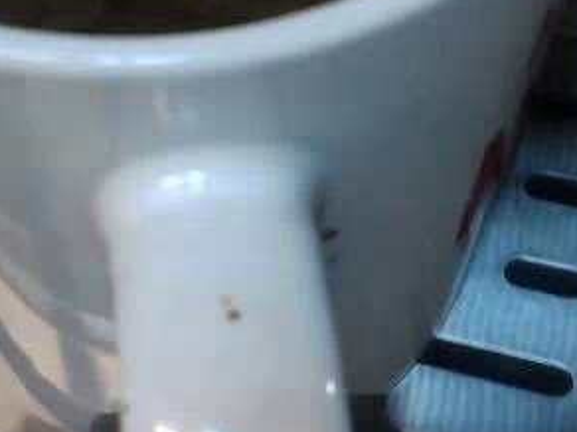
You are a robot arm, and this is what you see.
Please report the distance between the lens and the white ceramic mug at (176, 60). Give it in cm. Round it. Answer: 8
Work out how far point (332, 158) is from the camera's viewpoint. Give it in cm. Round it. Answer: 10
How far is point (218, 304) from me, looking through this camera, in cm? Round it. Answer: 9
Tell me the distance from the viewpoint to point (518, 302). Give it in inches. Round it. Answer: 7
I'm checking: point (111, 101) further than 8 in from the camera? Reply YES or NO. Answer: NO
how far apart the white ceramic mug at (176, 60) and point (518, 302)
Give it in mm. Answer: 107
